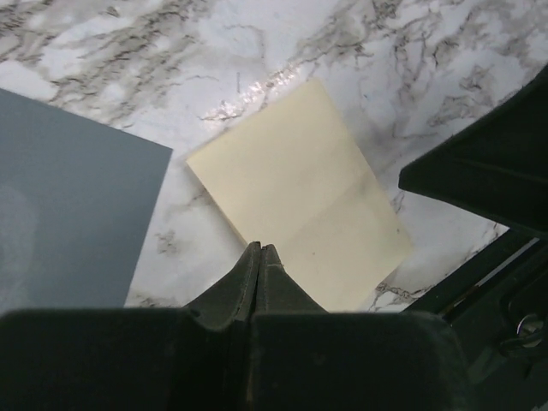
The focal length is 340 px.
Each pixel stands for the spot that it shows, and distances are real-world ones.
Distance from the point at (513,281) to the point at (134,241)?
around 30.6 centimetres
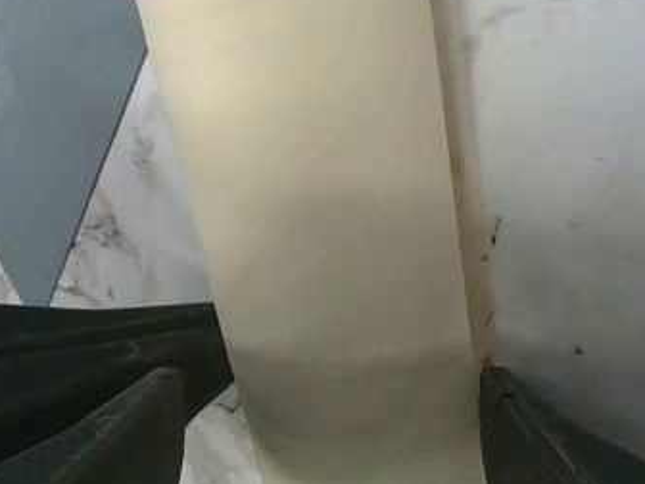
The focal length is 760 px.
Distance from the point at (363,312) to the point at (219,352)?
around 6.0 centimetres
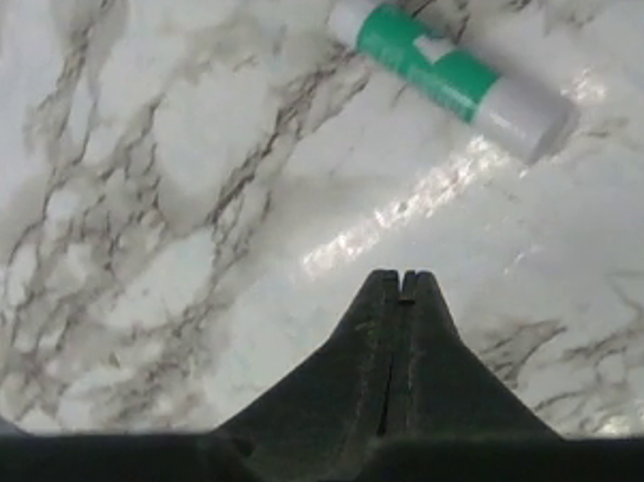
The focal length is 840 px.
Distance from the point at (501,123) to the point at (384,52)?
around 4.5 centimetres
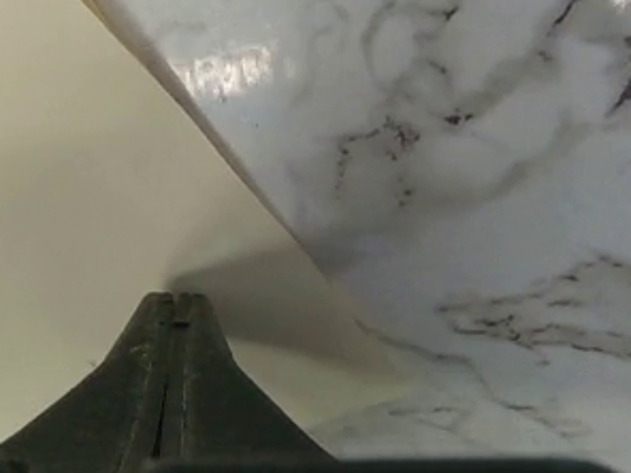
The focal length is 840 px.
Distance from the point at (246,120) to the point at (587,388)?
around 7.1 centimetres
